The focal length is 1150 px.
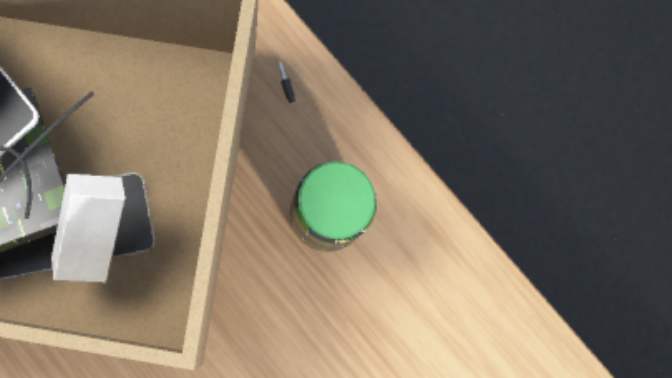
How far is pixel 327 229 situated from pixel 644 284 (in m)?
0.987

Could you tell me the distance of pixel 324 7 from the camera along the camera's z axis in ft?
5.999

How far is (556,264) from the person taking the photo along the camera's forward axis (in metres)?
1.804

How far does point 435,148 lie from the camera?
1.812m

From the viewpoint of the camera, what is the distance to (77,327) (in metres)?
1.031

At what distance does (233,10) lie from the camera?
93.8cm

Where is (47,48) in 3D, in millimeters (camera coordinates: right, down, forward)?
(-273, -132, 1063)

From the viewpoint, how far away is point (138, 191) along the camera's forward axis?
104.4 centimetres

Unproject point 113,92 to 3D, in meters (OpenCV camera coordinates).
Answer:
(-0.209, -0.091, 1.063)

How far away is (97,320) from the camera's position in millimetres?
1034

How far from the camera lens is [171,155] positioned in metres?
1.060
